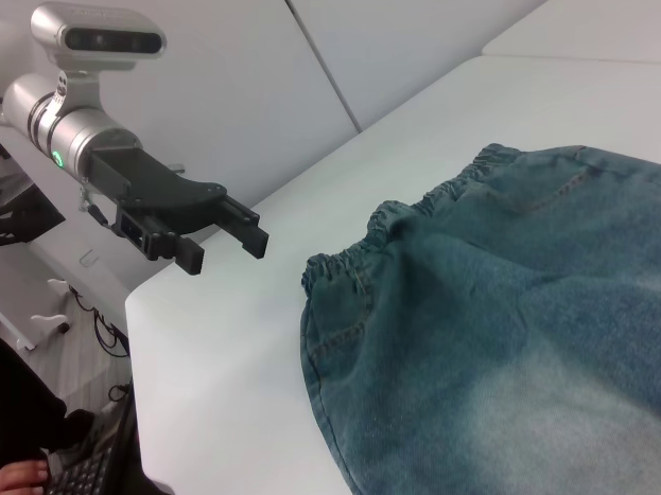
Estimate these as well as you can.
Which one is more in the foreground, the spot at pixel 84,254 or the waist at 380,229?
the waist at 380,229
